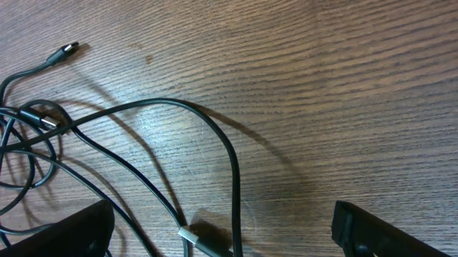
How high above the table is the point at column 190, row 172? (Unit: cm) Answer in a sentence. It's 0.0 centimeters up.
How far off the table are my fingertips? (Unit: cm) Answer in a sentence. I'd estimate 3.6 centimeters.
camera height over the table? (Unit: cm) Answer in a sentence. It's 12.4 centimeters up.
